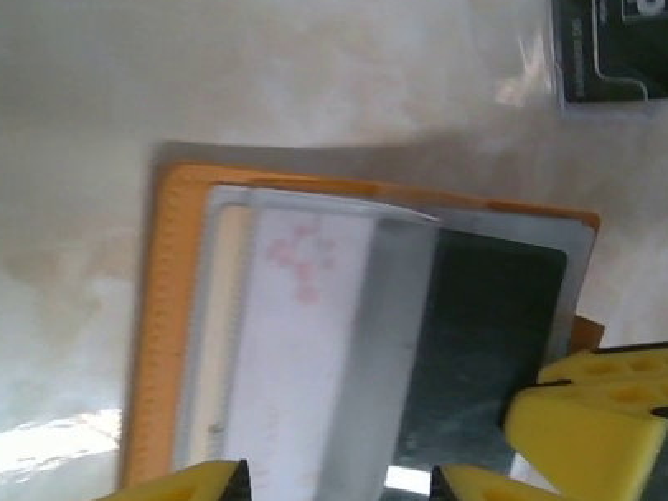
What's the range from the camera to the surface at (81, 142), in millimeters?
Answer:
125
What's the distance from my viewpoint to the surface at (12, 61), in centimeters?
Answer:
11.4
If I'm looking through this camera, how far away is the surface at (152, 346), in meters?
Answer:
0.142
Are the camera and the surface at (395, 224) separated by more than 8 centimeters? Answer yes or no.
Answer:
yes
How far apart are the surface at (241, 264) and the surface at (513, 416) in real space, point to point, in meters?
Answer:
0.087
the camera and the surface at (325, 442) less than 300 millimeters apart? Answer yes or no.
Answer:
yes
